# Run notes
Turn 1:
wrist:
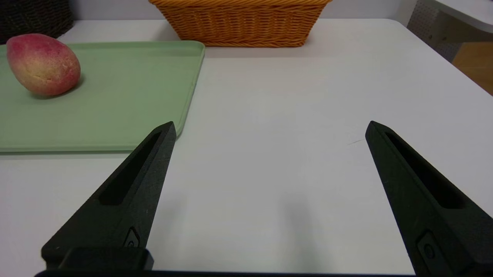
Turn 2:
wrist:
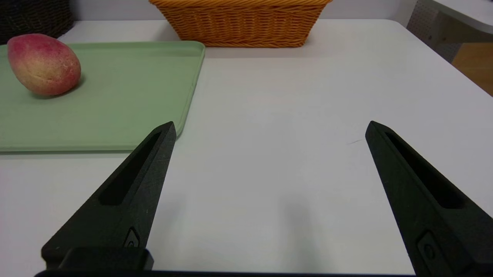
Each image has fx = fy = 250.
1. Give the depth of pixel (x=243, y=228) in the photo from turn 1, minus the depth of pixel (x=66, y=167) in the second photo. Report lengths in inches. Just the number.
-1.9
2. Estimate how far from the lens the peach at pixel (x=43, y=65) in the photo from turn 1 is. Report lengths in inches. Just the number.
11.8
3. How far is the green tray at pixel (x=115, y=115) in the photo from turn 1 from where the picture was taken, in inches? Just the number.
11.9
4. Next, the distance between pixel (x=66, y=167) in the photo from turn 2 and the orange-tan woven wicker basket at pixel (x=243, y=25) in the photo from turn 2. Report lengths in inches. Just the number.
12.6
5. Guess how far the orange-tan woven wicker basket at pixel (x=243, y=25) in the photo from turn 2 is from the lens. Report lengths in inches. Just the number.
16.0
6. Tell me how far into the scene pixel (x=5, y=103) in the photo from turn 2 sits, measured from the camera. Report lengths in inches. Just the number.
12.7
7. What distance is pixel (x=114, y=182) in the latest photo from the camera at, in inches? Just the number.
3.2
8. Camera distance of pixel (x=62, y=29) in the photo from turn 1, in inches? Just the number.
20.3
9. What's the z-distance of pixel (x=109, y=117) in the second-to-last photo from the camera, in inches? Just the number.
11.8
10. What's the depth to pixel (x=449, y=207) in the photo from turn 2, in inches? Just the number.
2.9
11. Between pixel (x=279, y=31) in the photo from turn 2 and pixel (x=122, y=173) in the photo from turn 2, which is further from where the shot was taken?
pixel (x=279, y=31) in the photo from turn 2
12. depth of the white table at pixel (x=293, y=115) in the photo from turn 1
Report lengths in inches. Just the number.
11.9
